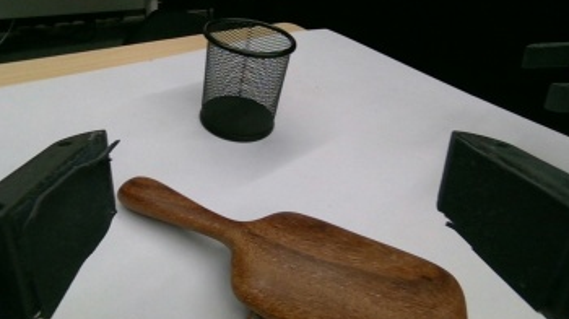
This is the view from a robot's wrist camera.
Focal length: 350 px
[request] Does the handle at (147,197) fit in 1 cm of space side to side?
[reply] No
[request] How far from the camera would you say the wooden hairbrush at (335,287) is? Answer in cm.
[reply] Roughly 20.0 cm from the viewpoint.
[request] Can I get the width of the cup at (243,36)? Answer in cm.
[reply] Looks like 7.4 cm.
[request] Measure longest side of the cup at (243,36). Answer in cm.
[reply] Best guess, 12.7 cm.
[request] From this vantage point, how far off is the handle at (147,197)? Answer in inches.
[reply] Maybe 10.2 in.
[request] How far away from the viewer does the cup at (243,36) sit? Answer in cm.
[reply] The cup at (243,36) sits about 37.5 cm away.
